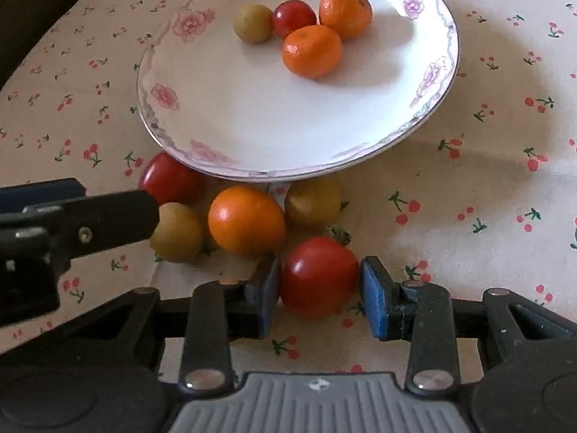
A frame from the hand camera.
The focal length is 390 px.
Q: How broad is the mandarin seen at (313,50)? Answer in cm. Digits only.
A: 3.4
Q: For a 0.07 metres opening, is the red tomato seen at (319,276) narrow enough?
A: Yes
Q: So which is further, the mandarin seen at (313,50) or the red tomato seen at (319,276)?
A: mandarin
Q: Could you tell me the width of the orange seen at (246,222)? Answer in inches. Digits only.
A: 1.4
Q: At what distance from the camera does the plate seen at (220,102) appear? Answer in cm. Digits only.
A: 22.5
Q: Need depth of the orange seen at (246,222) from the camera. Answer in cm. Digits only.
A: 16.2
